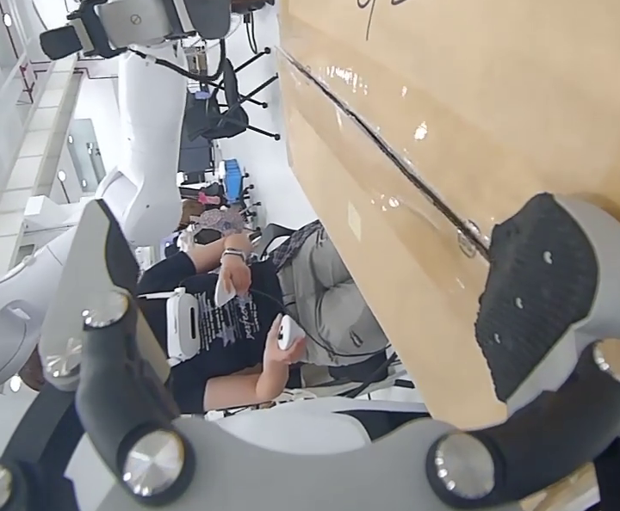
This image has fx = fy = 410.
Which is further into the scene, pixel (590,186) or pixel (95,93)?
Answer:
Pixel (95,93).
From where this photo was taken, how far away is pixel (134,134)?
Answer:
49.8 centimetres.
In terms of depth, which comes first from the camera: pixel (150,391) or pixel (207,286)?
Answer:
Pixel (150,391).
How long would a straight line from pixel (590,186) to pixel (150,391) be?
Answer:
9.7 centimetres.
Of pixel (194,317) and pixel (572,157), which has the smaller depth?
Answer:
Pixel (572,157).
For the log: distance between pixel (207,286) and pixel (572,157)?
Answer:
113.4 centimetres.
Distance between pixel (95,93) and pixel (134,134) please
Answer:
643.6 centimetres.
